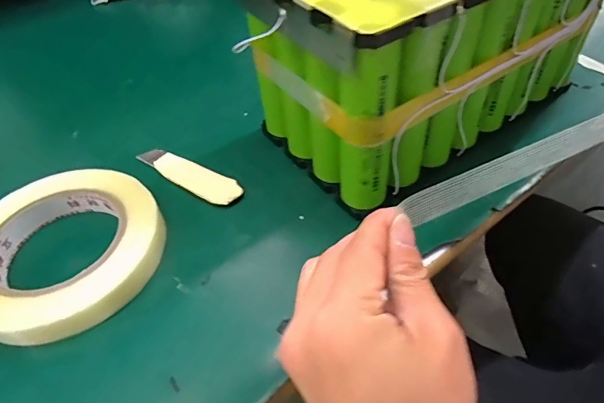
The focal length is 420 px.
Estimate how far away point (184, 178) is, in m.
0.328
